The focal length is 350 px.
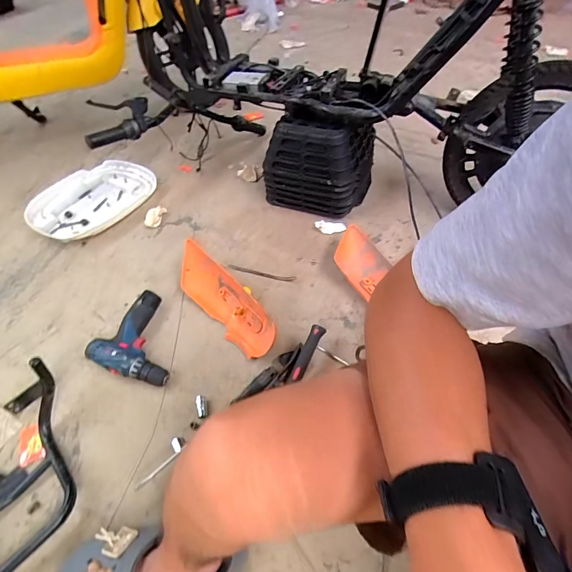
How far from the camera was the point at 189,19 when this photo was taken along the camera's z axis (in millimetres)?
795

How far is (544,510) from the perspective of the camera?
279 millimetres

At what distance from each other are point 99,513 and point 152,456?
109mm

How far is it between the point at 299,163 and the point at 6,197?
0.942m

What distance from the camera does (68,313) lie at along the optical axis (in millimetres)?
809

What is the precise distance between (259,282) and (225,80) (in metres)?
0.519

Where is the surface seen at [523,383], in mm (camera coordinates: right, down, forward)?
(209, 86, 307)

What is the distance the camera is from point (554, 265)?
0.191 metres

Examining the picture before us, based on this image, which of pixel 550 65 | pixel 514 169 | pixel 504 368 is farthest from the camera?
pixel 550 65

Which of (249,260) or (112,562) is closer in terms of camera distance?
(112,562)

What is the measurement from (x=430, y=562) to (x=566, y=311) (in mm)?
159

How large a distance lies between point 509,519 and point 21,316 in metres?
0.965

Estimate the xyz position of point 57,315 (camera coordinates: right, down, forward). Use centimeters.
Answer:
(-52.8, 6.8, 80.5)

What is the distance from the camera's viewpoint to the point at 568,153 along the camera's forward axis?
0.180 m

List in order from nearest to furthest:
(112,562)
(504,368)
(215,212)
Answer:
(504,368) → (112,562) → (215,212)

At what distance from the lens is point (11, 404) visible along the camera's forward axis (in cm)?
58.4

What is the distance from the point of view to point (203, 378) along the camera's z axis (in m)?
0.715

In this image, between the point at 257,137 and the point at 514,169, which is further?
the point at 257,137

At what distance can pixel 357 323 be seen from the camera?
0.793 meters

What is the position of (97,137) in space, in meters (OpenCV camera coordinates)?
(-0.477, -0.375, 0.883)

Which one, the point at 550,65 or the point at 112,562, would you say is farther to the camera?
the point at 550,65

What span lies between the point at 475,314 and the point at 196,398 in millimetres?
568

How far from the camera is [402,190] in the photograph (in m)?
1.121
